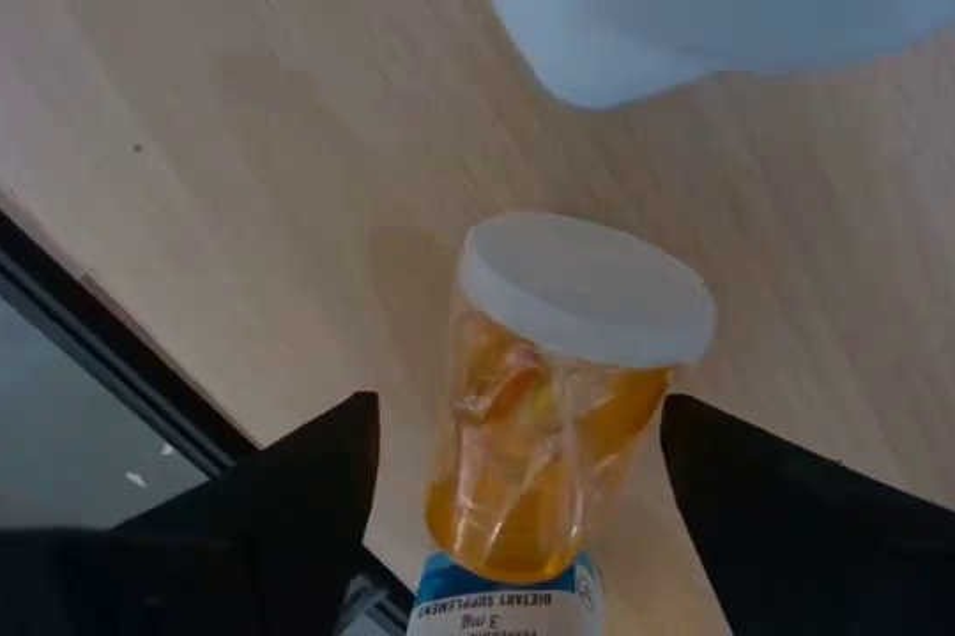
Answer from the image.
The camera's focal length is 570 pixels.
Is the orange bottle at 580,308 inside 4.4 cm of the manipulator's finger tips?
Yep.
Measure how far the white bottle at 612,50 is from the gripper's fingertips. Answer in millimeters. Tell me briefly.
Measured from the fingertips, the white bottle at 612,50 is 72 mm away.
